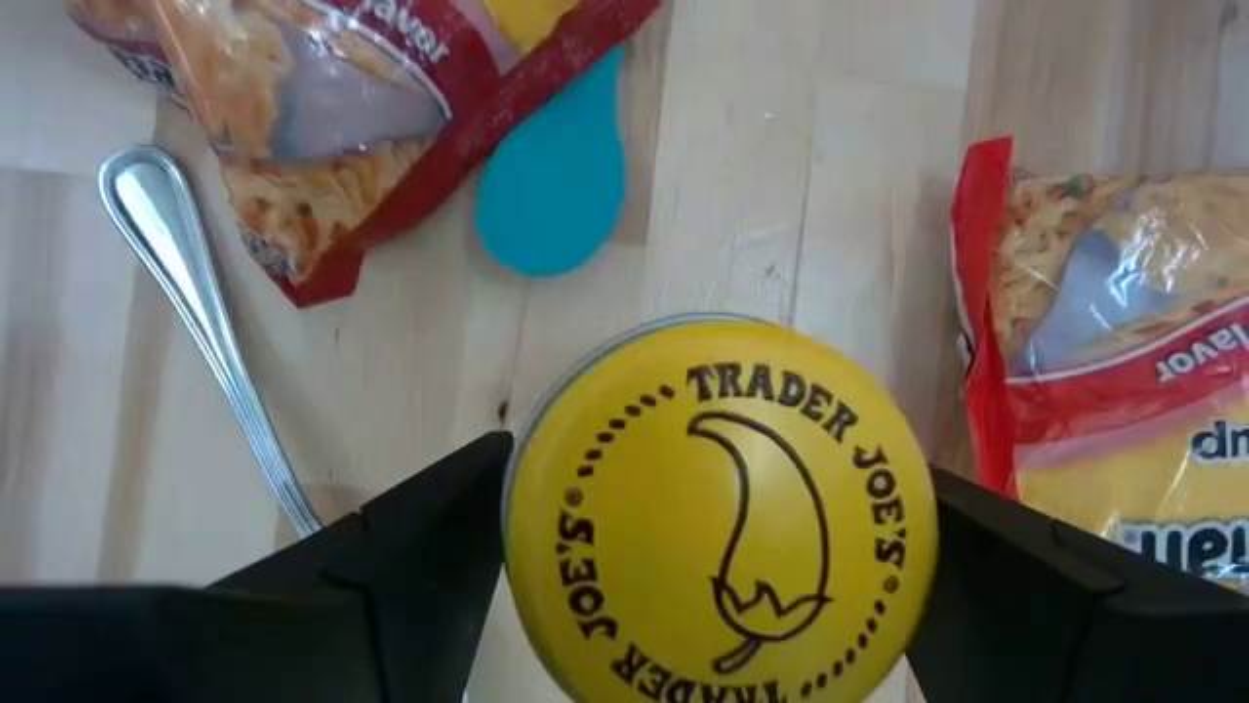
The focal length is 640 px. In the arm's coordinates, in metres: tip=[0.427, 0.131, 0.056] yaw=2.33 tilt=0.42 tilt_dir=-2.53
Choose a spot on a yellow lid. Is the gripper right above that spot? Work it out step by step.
Yellow lid: pixel (723, 514)
Going straight down, the gripper lands at: (686, 461)
Offset right in the picture ≈ -0.002 m
Offset up in the picture ≈ -0.001 m
Picture right, in the arm's axes = (cos(yaw), sin(yaw)) = (cos(2.33), sin(2.33)) = (-0.688, 0.725)
Picture up, in the arm's axes = (-sin(yaw), cos(yaw)) = (-0.725, -0.688)
Move = offset right * picture right + offset up * picture up = -0.002 * (-0.688, 0.725) + (-0.001) * (-0.725, -0.688) = (0.002, -0.001) m
Goal = tip + move = (0.427, 0.131) + (0.002, -0.001) = (0.429, 0.130) m
Length of the move = sqrt(0.002^2 + (-0.001)^2) = 0.002 m
Lined up (within 0.02 m)? 0.002 < 0.02, so yes
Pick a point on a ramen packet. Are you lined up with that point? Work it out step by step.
Ramen packet: pixel (354, 96)
Going straight down, the gripper lands at: (686, 461)
Offset right in the picture ≈ -0.065 m
Offset up in the picture ≈ 0.073 m
Picture right, in the arm's axes = (cos(yaw), sin(yaw)) = (cos(2.33), sin(2.33)) = (-0.688, 0.725)
Picture up, in the arm's axes = (-sin(yaw), cos(yaw)) = (-0.725, -0.688)
Move = offset right * picture right + offset up * picture up = -0.065 * (-0.688, 0.725) + 0.073 * (-0.725, -0.688) = (-0.008, -0.097) m
Goal = tip + move = (0.427, 0.131) + (-0.008, -0.097) = (0.419, 0.034) m
Length of the move = sqrt((-0.008)^2 + (-0.097)^2) = 0.097 m
Lined up (within 0.02 m)? 0.097 >= 0.02, so no
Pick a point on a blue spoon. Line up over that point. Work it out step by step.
Blue spoon: pixel (553, 178)
Going straight down, the gripper lands at: (686, 461)
Offset right in the picture ≈ -0.025 m
Offset up in the picture ≈ 0.067 m
Picture right, in the arm's axes = (cos(yaw), sin(yaw)) = (cos(2.33), sin(2.33)) = (-0.688, 0.725)
Picture up, in the arm's axes = (-sin(yaw), cos(yaw)) = (-0.725, -0.688)
Move = offset right * picture right + offset up * picture up = -0.025 * (-0.688, 0.725) + 0.067 * (-0.725, -0.688) = (-0.031, -0.064) m
Goal = tip + move = (0.427, 0.131) + (-0.031, -0.064) = (0.396, 0.067) m
Length of the move = sqrt((-0.031)^2 + (-0.064)^2) = 0.071 m
Lined up already (within 0.02 m)? 0.071 >= 0.02, so no
